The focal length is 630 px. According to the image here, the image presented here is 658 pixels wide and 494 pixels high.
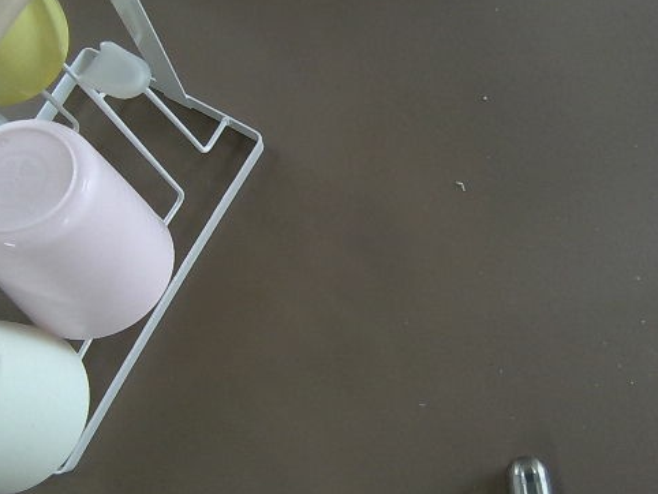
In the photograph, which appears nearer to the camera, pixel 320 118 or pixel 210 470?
pixel 210 470

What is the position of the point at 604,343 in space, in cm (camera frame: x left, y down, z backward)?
(-16.7, 5.8, -38.1)

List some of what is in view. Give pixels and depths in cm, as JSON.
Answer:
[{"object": "cup rack", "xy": [217, 206], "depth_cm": 39.8}]

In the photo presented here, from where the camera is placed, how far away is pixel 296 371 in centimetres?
37.7

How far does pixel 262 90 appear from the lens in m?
0.42

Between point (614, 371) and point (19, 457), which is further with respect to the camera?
point (614, 371)

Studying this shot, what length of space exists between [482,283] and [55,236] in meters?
0.25

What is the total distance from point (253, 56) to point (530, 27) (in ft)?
0.62

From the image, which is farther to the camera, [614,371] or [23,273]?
[614,371]

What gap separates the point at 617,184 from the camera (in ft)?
1.33

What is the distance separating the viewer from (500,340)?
0.38m

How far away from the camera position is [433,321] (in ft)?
1.26

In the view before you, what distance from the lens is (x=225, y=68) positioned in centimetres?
42.2

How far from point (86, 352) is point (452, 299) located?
0.724 ft

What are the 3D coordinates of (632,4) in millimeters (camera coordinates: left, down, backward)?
(-210, -168, -434)

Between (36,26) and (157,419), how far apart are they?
0.718 ft

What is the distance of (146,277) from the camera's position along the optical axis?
0.28m

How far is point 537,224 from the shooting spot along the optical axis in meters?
0.40
